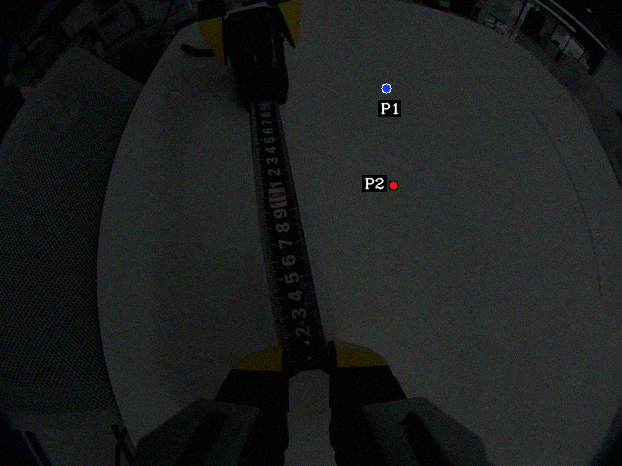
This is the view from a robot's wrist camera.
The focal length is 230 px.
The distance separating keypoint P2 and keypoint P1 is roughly 4.6 inches.
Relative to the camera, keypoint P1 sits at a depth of 7.4 inches.
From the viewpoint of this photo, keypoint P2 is 6.0 inches away.
